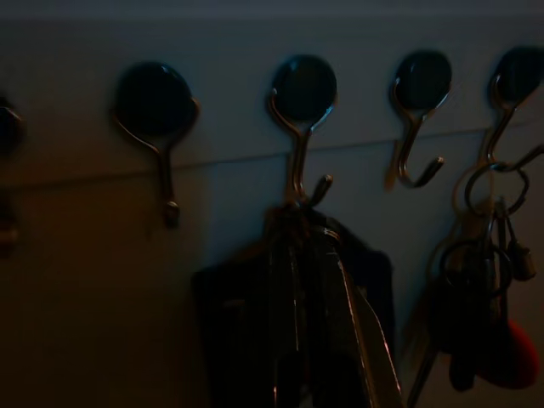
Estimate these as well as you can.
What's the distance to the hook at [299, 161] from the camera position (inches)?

Roughly 4.6 in from the viewpoint.

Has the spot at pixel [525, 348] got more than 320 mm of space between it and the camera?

no

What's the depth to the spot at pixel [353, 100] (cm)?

Depth: 11.7 cm.

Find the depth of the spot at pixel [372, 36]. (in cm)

11.1 cm.

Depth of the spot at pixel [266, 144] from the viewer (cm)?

Around 11.1 cm.

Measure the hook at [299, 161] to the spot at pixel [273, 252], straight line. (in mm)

Roughly 39 mm.

